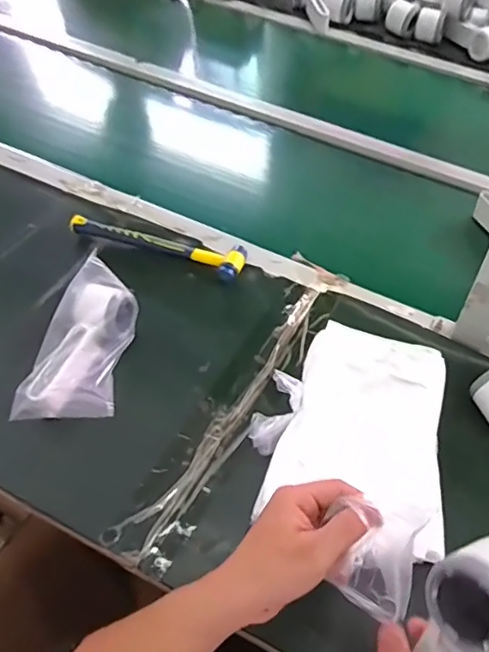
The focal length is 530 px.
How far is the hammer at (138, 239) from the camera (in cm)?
73.4
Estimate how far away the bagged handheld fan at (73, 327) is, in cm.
58.8
